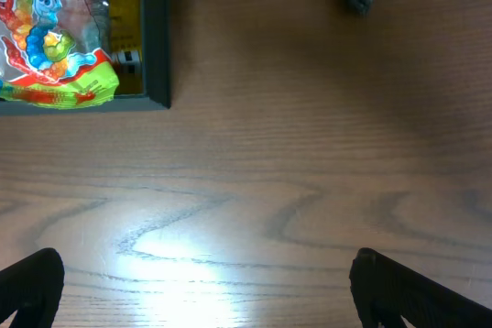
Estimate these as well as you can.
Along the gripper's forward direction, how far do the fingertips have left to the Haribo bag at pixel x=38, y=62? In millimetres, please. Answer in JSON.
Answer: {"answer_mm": 115}
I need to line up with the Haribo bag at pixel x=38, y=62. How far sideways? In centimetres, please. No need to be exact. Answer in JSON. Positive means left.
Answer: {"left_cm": 10}
